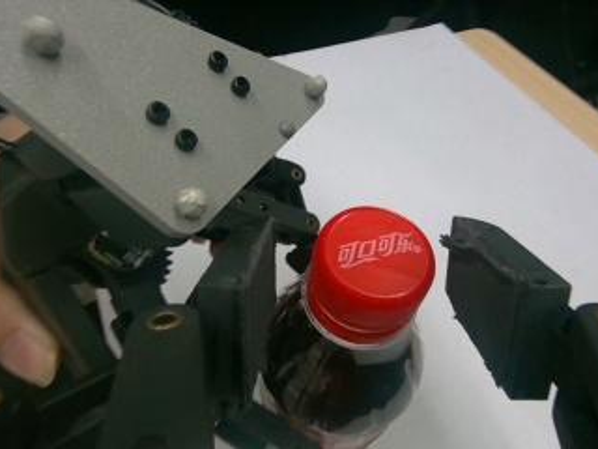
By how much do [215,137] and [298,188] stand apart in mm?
104

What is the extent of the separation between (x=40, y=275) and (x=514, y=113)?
0.489 metres

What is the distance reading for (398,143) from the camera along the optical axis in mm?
410

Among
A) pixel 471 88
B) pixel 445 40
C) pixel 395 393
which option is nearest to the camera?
pixel 395 393

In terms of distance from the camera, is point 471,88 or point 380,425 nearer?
point 380,425

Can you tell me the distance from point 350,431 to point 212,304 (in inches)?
3.04

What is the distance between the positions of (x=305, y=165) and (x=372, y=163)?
0.066m

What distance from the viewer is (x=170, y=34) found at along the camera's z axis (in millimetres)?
73

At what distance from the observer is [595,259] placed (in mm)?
334

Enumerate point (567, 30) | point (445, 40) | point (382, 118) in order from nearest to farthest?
1. point (382, 118)
2. point (445, 40)
3. point (567, 30)

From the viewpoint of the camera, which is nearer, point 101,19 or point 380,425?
point 101,19

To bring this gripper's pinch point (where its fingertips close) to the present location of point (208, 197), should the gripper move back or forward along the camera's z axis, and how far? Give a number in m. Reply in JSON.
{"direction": "back", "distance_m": 0.040}

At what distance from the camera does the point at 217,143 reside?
7.4 cm

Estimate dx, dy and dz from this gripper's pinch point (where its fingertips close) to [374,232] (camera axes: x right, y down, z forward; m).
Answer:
(0.005, -0.004, 0.001)

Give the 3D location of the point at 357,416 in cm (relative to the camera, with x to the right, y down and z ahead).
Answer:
(1.9, 6.2, 13.0)

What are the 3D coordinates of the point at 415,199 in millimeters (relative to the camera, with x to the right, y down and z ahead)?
(107, -23, 367)

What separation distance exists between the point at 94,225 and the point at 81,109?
0.041m

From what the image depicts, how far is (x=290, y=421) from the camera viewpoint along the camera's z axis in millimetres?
138

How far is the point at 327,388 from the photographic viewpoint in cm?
12.7

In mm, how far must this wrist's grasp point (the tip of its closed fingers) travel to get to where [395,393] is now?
55

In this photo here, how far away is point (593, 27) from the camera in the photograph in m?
1.284

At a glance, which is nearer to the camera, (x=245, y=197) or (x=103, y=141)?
(x=103, y=141)

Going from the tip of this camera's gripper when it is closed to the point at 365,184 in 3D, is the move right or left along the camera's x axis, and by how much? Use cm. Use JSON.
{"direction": "right", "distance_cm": 4.6}

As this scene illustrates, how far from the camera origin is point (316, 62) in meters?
0.486

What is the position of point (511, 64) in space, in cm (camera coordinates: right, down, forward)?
(29.3, -22.1, 53.9)

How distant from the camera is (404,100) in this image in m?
0.453

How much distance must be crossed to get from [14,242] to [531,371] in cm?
11.6
